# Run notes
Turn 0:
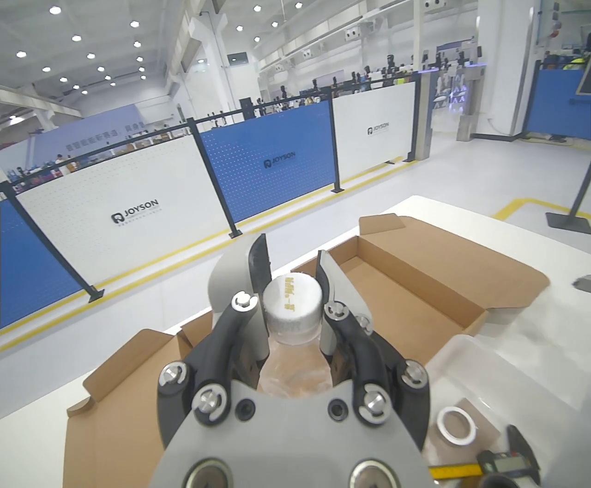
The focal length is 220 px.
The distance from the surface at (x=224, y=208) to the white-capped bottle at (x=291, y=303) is 2.40 m.
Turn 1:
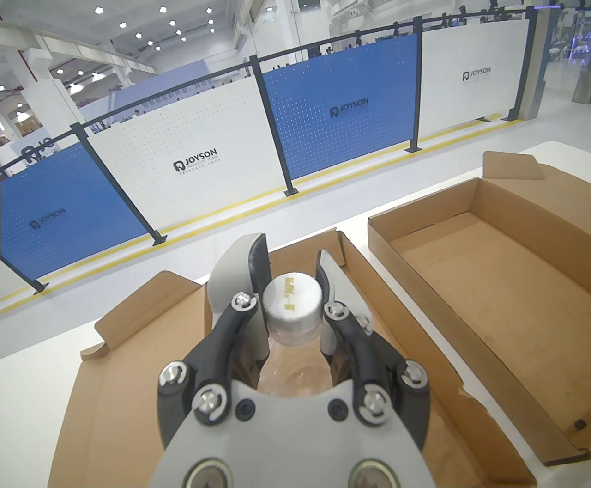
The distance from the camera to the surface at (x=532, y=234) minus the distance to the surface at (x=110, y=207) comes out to -1.73 m.
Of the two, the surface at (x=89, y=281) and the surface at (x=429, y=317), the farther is the surface at (x=89, y=281).
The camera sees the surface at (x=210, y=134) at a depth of 1.90 m.
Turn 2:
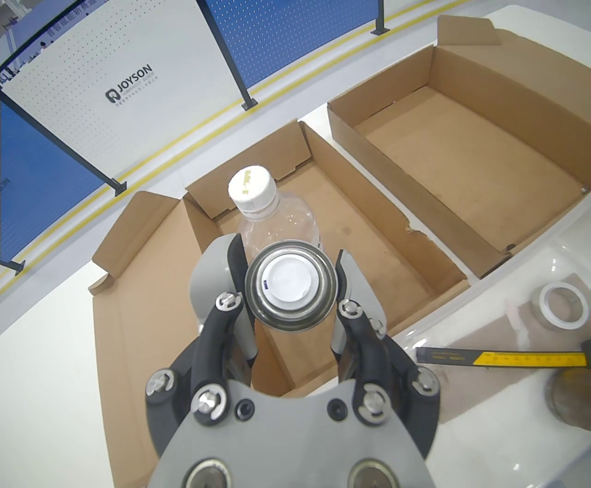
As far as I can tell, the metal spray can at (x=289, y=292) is 0.11 m from the camera.
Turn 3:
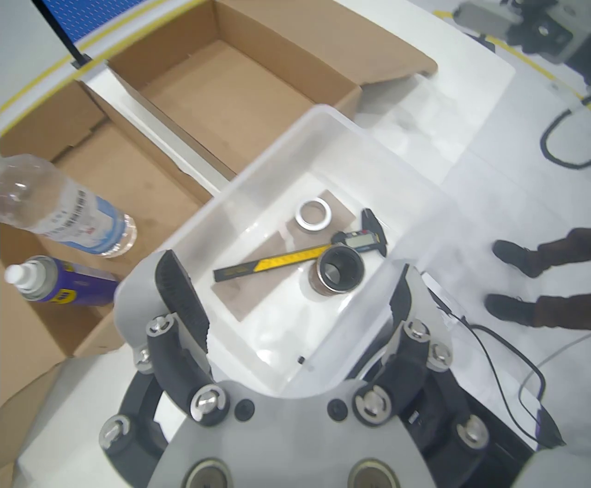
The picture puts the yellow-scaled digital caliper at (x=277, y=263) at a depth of 0.29 m.
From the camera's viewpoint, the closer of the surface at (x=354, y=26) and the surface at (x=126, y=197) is the surface at (x=126, y=197).
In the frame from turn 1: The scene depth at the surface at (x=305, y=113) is 1.97 m.
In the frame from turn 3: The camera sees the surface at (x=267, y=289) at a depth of 0.29 m.
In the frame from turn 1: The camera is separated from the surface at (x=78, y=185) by 1.85 m.
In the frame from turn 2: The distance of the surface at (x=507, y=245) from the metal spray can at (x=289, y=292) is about 0.29 m.
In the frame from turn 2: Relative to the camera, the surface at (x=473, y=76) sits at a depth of 0.31 m.
